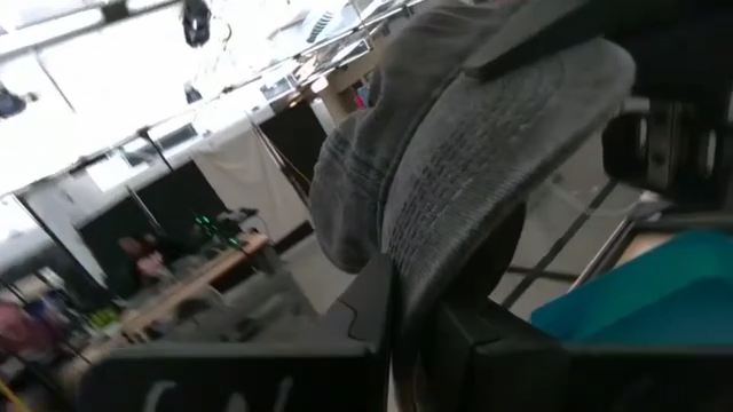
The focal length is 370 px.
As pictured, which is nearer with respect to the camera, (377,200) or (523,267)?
(377,200)

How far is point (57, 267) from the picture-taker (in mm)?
3004

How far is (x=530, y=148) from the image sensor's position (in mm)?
82

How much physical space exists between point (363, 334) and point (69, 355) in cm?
327.1

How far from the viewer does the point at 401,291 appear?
0.295ft

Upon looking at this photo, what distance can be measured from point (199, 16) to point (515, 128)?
4214 mm

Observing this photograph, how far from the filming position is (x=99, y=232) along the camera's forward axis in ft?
9.648

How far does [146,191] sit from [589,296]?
3489 millimetres

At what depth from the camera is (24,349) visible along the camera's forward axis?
2.334 meters

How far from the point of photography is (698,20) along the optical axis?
11.7cm

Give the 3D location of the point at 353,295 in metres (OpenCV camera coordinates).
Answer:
(-0.003, 0.018, 0.077)

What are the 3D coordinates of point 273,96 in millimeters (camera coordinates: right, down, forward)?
(-1199, -1404, 4607)

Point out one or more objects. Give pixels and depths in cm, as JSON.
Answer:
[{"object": "hat", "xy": [458, 172], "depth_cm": 8.8}]

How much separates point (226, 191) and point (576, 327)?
4332 millimetres

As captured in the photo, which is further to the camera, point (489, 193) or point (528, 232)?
point (528, 232)

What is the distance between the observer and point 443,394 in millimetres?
76

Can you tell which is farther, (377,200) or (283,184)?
(283,184)

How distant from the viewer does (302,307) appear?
2783mm
